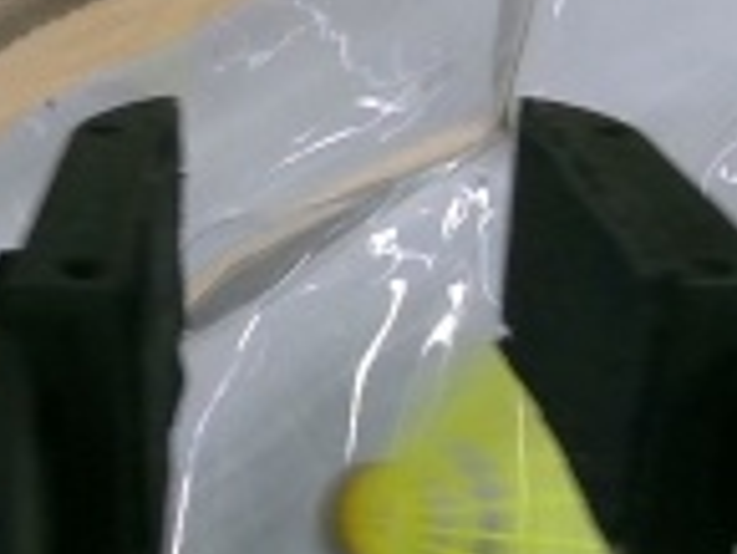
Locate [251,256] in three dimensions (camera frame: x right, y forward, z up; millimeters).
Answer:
(-35, 324, 6)

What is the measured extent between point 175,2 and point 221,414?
0.473 feet

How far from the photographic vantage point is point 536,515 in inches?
11.57

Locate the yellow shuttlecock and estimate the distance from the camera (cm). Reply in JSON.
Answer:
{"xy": [495, 520], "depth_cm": 29.3}

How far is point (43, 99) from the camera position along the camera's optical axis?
356mm

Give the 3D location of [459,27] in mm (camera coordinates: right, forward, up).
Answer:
(29, 352, 80)

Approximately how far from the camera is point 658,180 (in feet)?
0.318

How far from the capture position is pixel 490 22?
0.353 meters

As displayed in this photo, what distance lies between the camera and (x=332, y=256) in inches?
12.71

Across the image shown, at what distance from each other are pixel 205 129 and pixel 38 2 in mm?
159

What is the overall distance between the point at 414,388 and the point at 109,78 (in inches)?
5.73

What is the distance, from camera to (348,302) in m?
0.318

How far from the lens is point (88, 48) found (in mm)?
362

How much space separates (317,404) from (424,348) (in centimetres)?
3.4

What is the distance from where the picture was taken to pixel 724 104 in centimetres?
33.8
